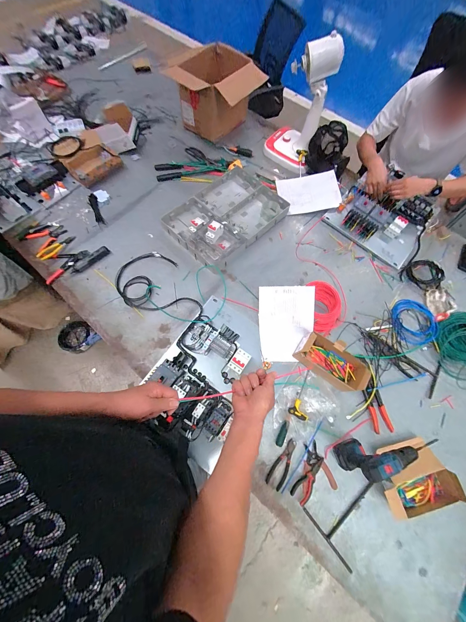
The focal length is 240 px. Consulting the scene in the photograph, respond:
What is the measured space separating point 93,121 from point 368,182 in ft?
4.57

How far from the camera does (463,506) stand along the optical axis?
694mm

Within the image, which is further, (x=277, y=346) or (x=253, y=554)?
(x=253, y=554)

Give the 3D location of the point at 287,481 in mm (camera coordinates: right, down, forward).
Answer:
(173, 536, 748)

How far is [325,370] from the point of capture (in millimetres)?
856

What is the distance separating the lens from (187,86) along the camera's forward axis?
1.02m

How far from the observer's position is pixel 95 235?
40.12 inches

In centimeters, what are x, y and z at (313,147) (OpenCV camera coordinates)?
(40.1, -81.1, 117.7)

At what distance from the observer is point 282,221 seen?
1137 mm

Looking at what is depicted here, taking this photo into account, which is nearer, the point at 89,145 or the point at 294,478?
the point at 294,478

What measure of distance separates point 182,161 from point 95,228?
551mm

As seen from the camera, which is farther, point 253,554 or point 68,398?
point 253,554

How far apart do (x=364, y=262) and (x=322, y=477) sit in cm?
87.0

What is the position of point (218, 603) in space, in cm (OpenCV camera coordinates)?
(-1.6, 33.5, 27.2)

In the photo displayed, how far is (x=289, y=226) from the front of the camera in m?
1.14

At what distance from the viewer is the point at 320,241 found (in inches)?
42.65

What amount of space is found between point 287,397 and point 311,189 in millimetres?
984

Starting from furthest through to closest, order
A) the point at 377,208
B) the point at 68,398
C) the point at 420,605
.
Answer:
the point at 377,208, the point at 420,605, the point at 68,398

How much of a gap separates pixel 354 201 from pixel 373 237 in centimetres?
20.1

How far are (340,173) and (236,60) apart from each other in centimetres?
73.7

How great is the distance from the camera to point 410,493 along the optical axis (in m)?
0.73

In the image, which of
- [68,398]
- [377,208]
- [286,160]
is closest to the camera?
[68,398]

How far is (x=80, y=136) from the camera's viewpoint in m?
1.18
